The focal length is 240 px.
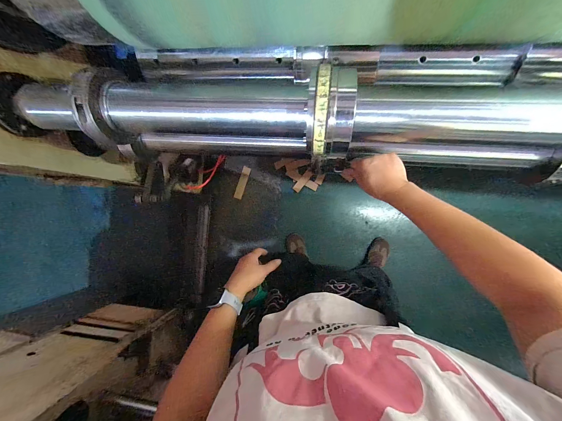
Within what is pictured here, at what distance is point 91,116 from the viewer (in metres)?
0.410

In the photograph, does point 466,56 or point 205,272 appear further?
point 205,272

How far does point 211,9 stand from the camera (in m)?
0.370

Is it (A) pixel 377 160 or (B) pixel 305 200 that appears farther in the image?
(B) pixel 305 200

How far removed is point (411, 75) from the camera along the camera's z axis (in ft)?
1.735

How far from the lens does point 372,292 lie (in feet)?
3.859

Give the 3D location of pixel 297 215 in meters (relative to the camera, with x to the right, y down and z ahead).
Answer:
(0.090, 0.026, 1.327)

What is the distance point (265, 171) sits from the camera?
130.1 centimetres

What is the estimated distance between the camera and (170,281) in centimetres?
113.2

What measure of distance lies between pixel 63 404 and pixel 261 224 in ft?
3.073

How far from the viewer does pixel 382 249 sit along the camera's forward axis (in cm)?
122.4

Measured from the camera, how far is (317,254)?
4.223 feet

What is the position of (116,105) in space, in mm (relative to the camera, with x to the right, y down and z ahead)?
(-295, -188, 437)

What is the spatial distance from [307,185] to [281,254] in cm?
39.6

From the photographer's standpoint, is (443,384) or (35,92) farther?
(35,92)

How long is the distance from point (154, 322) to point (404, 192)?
43.13 inches

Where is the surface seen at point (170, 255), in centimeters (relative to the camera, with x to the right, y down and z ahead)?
(-51.2, 20.7, 113.1)

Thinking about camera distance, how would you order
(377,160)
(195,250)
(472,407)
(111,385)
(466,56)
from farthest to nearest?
(195,250) → (111,385) → (466,56) → (377,160) → (472,407)

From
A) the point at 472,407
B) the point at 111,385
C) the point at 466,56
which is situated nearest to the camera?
the point at 472,407

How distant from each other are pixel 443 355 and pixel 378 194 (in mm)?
257

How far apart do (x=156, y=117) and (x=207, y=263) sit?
96.4 cm

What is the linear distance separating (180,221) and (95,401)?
0.686 metres

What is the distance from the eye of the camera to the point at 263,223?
1333mm
